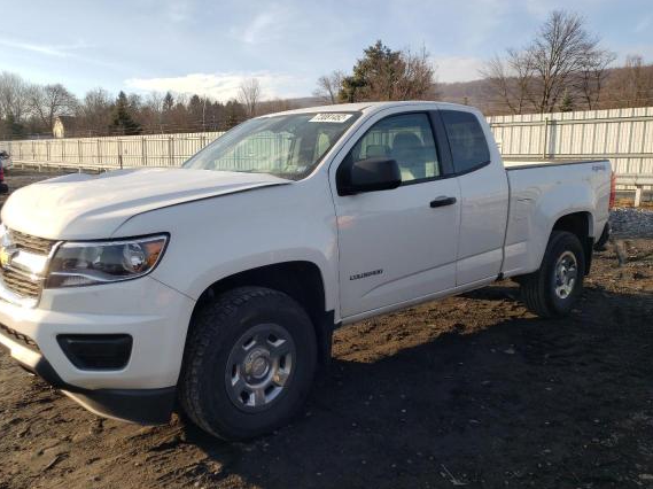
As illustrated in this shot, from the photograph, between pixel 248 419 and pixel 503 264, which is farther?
pixel 503 264

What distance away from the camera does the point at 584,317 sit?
5.77 metres

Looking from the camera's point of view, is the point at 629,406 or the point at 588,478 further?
the point at 629,406

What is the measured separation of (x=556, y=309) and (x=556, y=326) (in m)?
0.18

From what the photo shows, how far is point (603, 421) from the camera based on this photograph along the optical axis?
3.58 metres

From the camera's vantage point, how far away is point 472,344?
16.4 ft

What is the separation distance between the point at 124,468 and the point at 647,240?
367 inches

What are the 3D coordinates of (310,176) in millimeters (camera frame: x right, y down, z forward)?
(-99, -421, 3543)

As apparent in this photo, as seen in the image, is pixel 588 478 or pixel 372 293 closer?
pixel 588 478

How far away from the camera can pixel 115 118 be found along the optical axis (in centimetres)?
5671

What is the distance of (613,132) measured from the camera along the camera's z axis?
1872 cm

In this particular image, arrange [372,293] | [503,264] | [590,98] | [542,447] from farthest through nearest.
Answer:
[590,98] > [503,264] > [372,293] > [542,447]

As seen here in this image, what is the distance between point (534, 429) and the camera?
3.48 metres

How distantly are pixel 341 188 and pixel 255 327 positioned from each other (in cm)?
104

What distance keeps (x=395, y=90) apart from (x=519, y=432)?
24590mm

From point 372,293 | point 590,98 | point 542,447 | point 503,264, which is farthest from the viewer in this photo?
point 590,98

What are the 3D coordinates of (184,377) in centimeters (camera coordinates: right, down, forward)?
(-75, 69, 300)

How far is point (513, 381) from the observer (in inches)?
166

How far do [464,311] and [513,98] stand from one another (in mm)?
46665

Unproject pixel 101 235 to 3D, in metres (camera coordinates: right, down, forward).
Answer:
(-1.07, -0.04, 2.73)

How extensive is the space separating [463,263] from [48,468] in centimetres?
314

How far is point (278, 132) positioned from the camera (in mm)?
4312

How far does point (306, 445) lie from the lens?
10.8 ft
